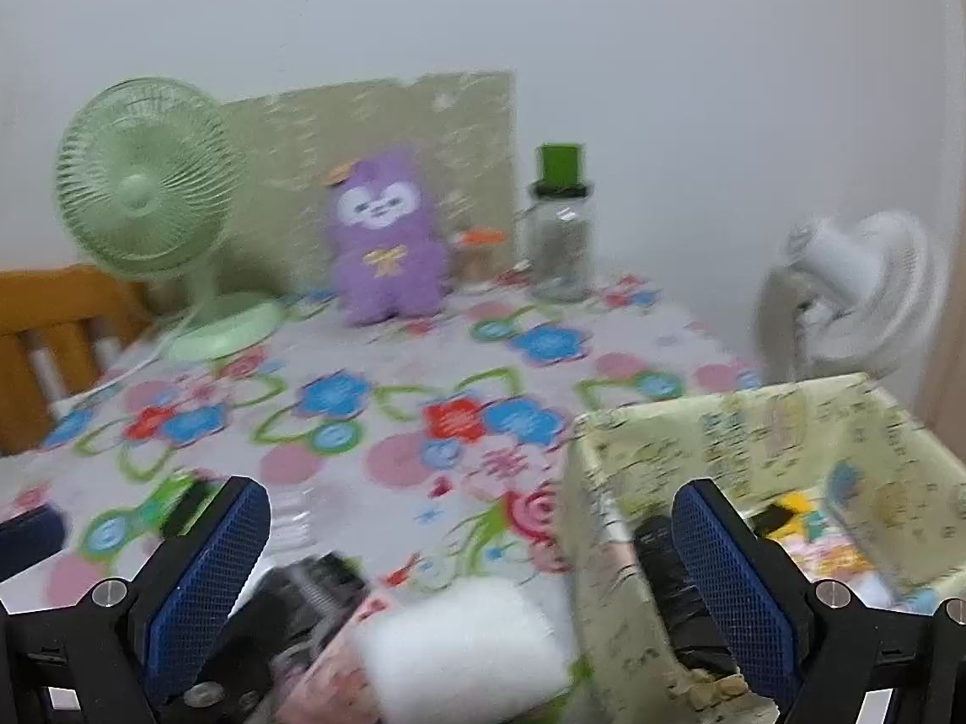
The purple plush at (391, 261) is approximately 12 cm in width.
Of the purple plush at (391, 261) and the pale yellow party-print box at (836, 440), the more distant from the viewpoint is the purple plush.
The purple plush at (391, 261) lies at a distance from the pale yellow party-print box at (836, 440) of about 47 cm.
